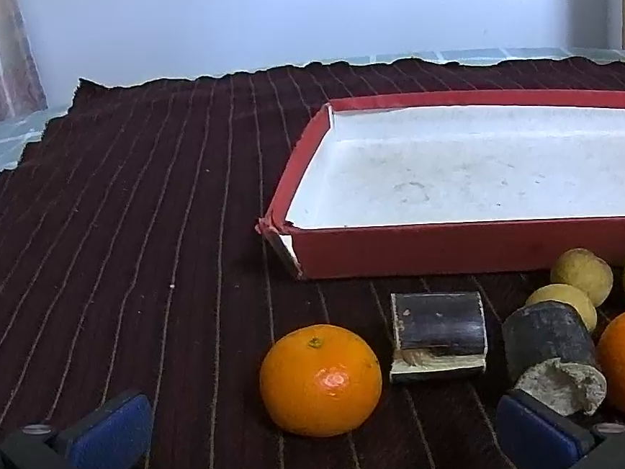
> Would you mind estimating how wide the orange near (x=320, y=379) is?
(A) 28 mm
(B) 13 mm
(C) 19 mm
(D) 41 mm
(D) 41 mm
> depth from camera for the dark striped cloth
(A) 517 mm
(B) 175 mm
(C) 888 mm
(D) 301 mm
(D) 301 mm
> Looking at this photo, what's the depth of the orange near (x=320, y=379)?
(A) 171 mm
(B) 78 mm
(A) 171 mm
